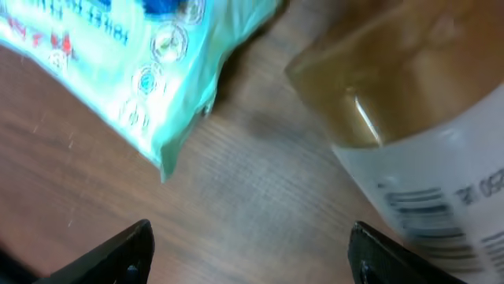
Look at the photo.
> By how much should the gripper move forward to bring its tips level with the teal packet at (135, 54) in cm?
2.7 cm
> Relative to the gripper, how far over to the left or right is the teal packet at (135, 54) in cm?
4.2 cm to the left
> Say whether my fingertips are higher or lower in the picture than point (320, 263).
higher
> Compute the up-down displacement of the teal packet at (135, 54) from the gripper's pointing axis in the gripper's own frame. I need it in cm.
6.1 cm up
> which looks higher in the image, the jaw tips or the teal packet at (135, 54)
the teal packet at (135, 54)
